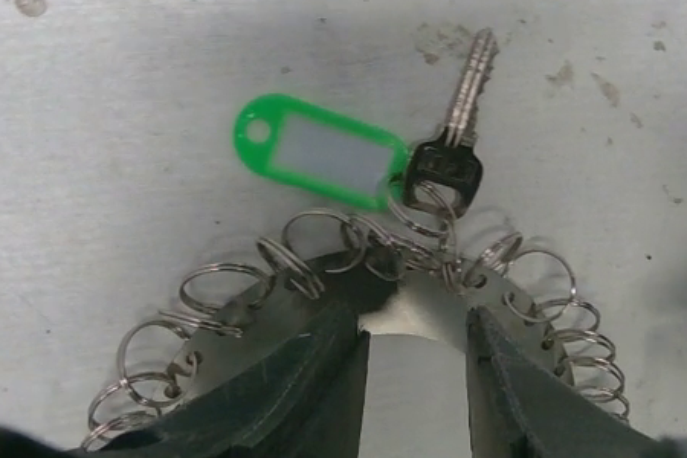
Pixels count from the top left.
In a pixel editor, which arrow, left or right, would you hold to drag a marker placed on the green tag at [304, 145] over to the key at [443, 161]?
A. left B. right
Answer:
B
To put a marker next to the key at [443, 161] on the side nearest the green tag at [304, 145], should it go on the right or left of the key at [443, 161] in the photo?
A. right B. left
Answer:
B
